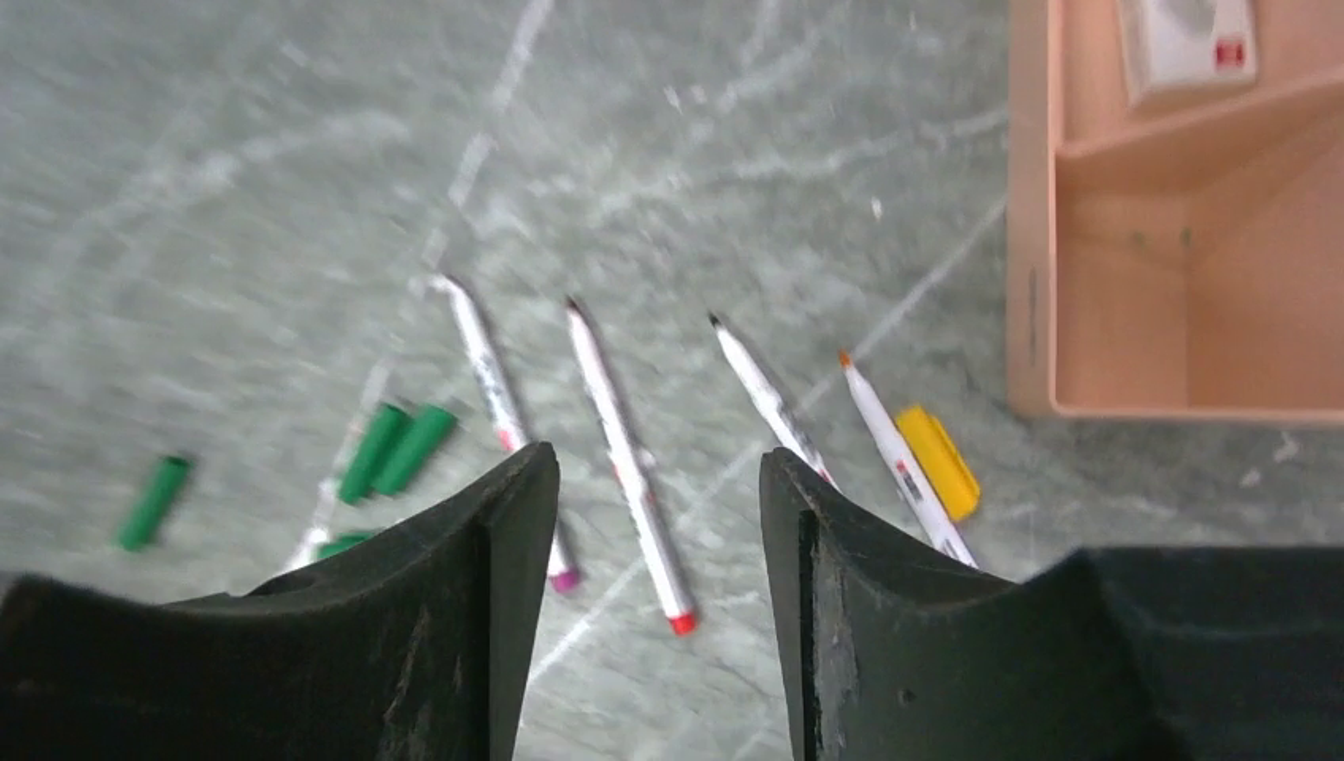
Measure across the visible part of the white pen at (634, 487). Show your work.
True span ≈ 13.5 cm
Opposite edges: (566, 303), (688, 633)
Span in the image = sqrt((688 - 566)^2 + (633 - 303)^2) = 352 px
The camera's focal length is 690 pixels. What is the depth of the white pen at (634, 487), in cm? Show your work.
Depth = focal length * true span / span in the image = 690 * 13.5 / 352 = 26.5 cm
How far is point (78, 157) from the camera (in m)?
0.32
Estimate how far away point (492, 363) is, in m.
0.28
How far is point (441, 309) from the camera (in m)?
0.28
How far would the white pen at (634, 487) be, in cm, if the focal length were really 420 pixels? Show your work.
Depth = focal length * true span / span in the image = 420 * 13.5 / 352 = 16.1 cm
